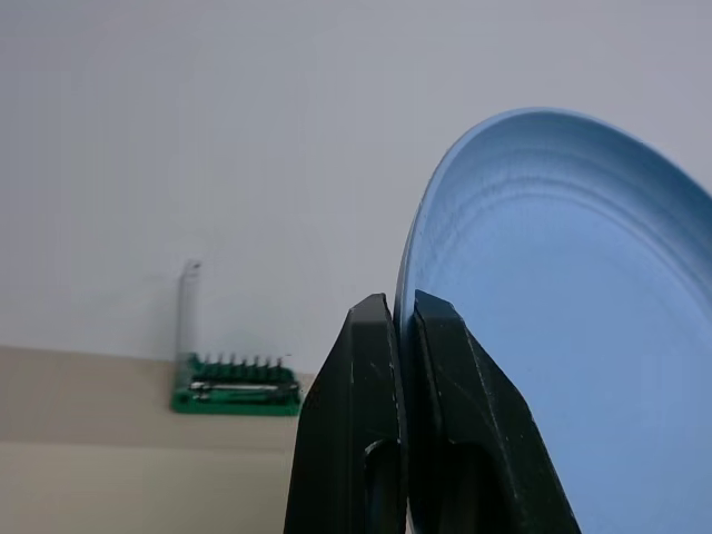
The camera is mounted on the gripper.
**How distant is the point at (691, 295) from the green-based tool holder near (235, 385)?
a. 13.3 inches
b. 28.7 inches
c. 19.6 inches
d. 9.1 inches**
c. 19.6 inches

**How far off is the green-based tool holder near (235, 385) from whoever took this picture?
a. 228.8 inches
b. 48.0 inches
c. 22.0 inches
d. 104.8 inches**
c. 22.0 inches

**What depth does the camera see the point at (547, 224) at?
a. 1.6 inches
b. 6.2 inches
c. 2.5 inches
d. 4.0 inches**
b. 6.2 inches

